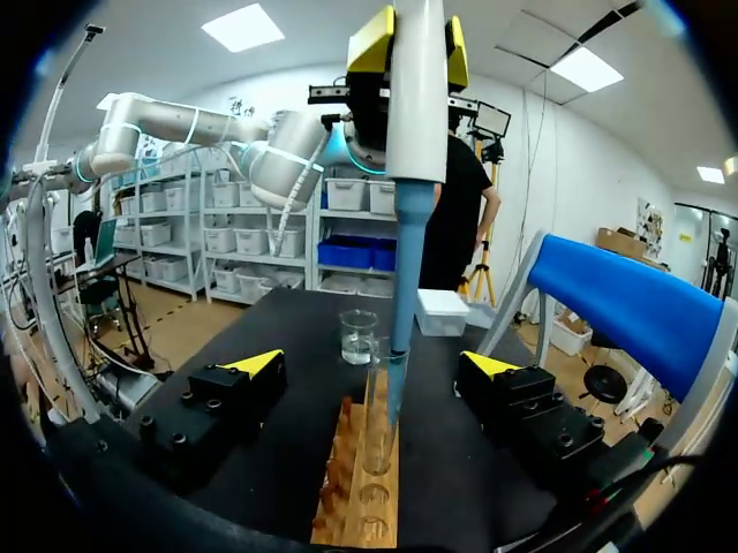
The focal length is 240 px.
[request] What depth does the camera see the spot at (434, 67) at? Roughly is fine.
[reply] 0.07 m
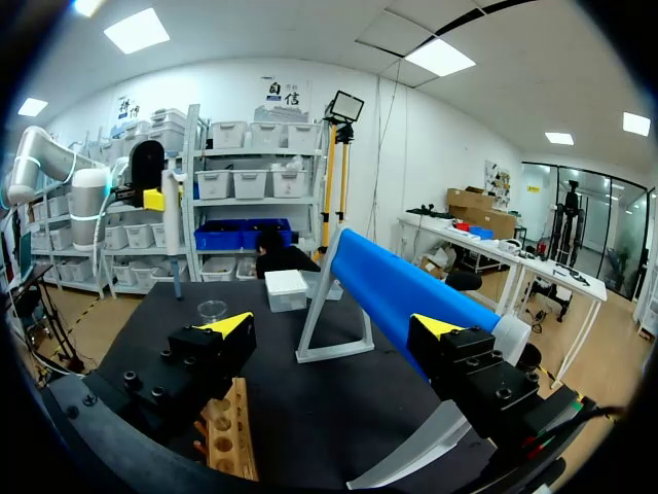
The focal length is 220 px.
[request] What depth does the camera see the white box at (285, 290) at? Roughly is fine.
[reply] 0.54 m
